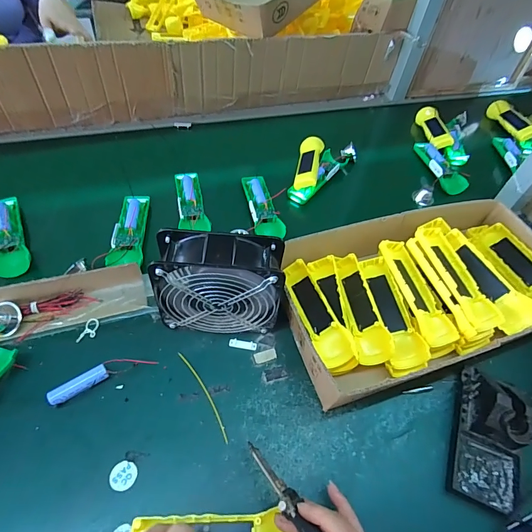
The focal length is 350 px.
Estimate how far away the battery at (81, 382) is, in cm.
42.0
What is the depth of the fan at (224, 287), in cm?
44.4
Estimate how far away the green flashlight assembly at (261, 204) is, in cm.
63.5
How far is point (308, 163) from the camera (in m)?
0.688
